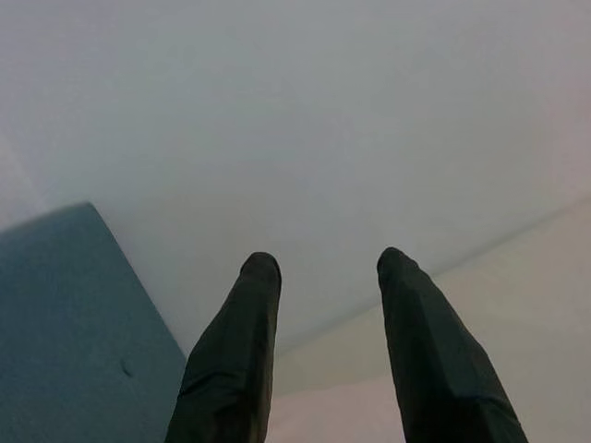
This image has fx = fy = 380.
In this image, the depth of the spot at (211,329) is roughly 7.0cm.
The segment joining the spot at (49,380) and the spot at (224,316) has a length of 39.5cm.
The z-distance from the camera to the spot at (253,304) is 7.5cm.
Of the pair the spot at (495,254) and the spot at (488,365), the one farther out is the spot at (495,254).
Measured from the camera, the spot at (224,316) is 7.3cm away.
